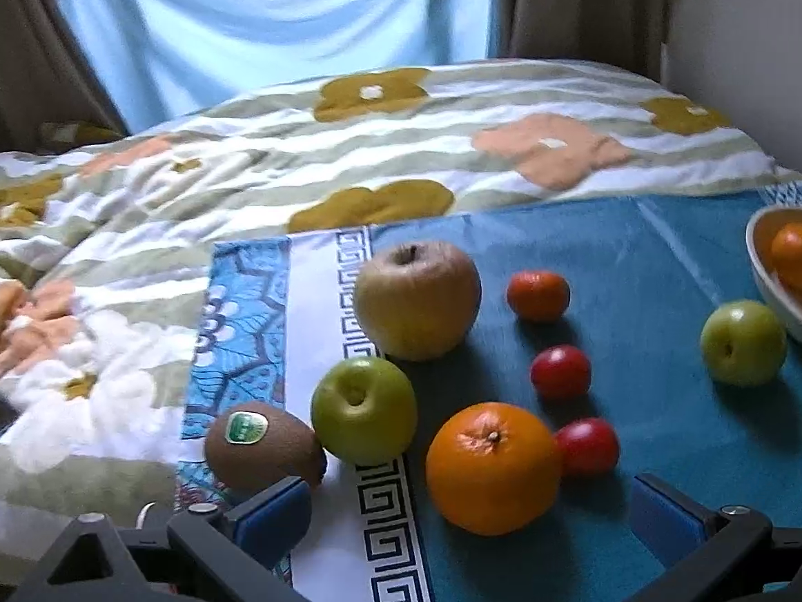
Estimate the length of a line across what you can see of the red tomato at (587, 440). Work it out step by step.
Real size ≈ 2.9 cm
Edges: (582, 419), (595, 475)
Size in the image = sqrt((595 - 582)^2 + (475 - 419)^2) = 57 px
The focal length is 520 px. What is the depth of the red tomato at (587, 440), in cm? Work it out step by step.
Distance from the camera = focal length * real size / size in the image = 520 * 2.9 / 57 = 26.5 cm
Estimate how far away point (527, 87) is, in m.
1.046
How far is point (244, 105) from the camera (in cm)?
103.3
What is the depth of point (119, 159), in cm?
86.4
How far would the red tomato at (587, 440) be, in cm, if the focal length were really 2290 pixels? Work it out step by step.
Distance from the camera = focal length * real size / size in the image = 2290 * 2.9 / 57 = 116.5 cm
